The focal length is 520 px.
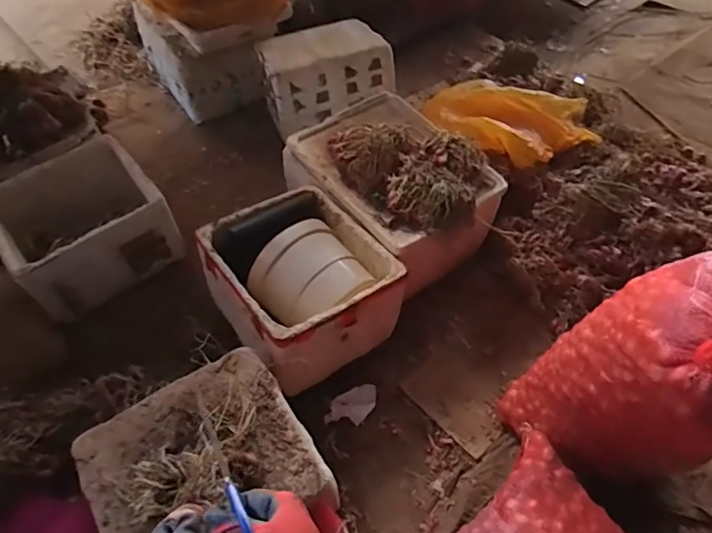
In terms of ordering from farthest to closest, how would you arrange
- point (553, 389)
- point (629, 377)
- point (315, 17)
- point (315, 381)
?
point (315, 17) → point (315, 381) → point (553, 389) → point (629, 377)

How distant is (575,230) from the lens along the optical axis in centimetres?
184.5

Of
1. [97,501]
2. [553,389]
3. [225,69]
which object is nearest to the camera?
[97,501]

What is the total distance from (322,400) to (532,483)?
623 millimetres

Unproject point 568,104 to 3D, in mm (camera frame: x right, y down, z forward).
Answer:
(831, -637, 2060)

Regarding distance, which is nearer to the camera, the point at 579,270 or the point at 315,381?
the point at 315,381

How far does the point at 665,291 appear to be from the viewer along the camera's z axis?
96.9cm

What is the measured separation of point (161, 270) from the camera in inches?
69.20

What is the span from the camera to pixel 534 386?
4.828 feet

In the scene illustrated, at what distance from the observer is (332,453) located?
4.772ft

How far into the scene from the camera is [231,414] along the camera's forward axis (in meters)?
1.130

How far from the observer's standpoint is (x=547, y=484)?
3.916 feet

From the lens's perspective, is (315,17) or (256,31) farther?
(315,17)

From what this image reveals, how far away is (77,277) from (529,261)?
145.0 cm

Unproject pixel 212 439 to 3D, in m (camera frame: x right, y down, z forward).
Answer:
(-0.299, 0.360, 1.076)

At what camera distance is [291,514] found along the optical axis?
46.8 cm

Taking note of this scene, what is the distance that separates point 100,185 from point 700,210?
215.3cm

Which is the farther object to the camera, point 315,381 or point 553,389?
point 315,381

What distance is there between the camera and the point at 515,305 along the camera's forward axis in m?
1.733

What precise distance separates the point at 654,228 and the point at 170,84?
7.054ft

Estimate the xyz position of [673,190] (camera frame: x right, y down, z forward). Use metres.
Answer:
(1.175, -0.284, 1.953)

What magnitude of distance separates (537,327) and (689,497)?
0.616 meters

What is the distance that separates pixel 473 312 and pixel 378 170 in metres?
0.563
